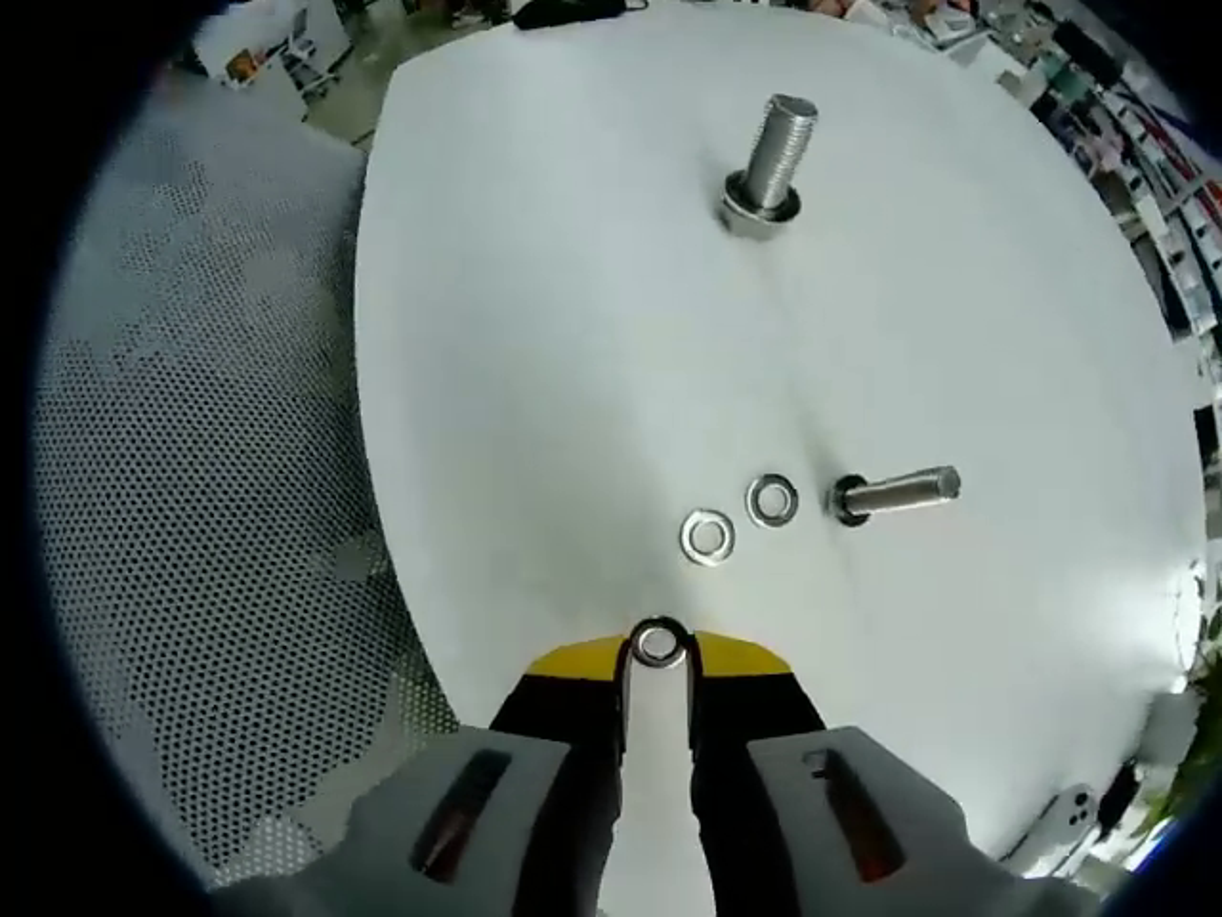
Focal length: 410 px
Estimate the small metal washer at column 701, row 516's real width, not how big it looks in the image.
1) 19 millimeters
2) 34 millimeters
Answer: 1
